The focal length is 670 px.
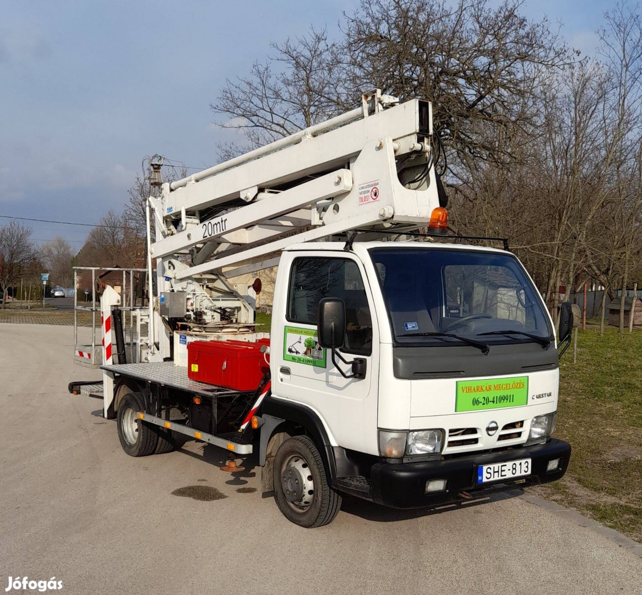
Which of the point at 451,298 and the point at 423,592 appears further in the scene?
the point at 451,298

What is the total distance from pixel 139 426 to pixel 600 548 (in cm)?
477

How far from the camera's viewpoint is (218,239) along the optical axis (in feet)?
25.0

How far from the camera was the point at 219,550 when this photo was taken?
4844mm

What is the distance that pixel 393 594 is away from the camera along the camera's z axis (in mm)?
4191

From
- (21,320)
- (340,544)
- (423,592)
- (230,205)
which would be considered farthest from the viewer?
(21,320)

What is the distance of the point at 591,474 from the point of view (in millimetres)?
6977

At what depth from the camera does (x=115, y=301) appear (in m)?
8.49

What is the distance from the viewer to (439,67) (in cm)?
1403

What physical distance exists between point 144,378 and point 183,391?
58 centimetres

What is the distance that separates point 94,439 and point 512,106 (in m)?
10.8

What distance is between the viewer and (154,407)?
7.16 metres

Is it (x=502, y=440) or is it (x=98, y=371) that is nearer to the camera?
(x=502, y=440)

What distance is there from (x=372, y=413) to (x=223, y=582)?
145 cm

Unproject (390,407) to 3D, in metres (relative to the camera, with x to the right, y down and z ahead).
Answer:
(0.46, 0.73, 4.49)

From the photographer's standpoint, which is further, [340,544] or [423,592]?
[340,544]

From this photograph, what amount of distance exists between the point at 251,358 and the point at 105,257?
44.1 m

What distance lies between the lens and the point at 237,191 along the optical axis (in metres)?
7.38

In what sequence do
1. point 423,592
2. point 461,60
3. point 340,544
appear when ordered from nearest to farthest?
point 423,592
point 340,544
point 461,60

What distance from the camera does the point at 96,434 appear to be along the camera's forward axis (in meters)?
8.73

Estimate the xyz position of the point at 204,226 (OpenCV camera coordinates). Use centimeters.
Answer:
(-132, -81, 766)

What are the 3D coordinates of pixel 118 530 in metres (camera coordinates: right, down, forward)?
(-1.57, 1.81, 5.23)

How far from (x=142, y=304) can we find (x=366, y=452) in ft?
18.5
